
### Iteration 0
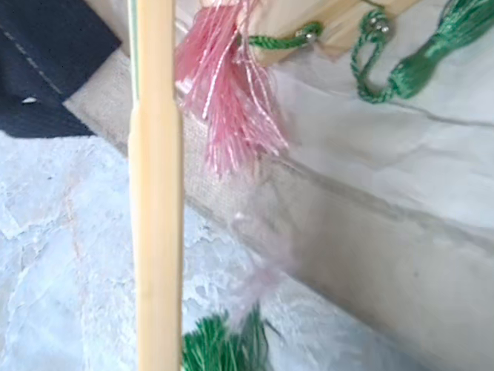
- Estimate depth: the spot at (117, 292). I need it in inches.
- 7.5 inches.
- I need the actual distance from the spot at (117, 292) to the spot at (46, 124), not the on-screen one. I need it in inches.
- 2.8 inches.
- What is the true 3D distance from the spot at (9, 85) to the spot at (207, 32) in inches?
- 2.6 inches.
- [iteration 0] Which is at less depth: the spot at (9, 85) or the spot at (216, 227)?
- The spot at (9, 85).

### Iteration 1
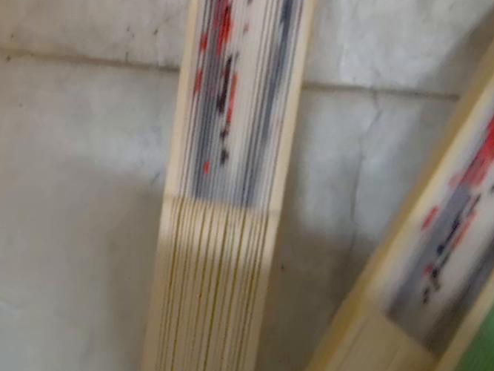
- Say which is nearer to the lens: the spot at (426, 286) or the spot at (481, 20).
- The spot at (426, 286).
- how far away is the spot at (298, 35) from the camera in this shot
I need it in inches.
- 5.1 inches.
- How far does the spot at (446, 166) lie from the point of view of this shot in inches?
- 5.2 inches.
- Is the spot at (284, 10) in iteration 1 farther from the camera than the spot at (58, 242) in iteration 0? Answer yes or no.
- No.
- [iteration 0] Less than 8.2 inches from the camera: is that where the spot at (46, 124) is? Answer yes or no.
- Yes.
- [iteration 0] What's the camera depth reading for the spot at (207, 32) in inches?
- 6.5 inches.
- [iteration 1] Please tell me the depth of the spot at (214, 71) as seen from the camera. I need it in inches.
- 5.1 inches.
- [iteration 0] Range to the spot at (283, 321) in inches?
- 6.5 inches.
